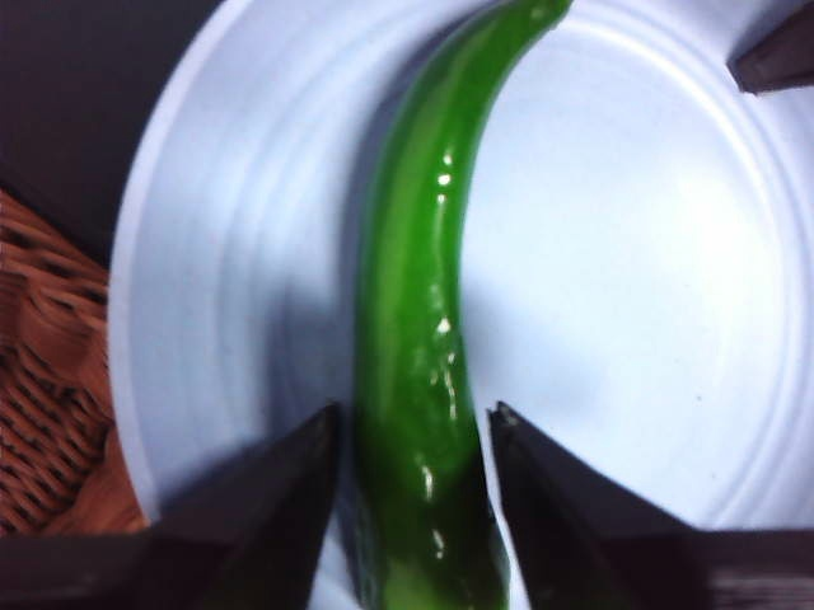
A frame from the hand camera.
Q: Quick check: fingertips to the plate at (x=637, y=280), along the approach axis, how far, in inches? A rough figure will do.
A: Looks like 2 in.
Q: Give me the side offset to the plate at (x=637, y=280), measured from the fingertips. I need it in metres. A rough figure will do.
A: About 0.06 m right, I think.
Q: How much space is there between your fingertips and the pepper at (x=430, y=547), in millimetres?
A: Looks like 28 mm.
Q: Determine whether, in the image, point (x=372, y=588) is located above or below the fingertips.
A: In the image, point (x=372, y=588) is below the fingertips.
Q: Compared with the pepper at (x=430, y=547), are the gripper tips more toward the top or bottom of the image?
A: The gripper tips are closer to the top edge than the pepper at (x=430, y=547).
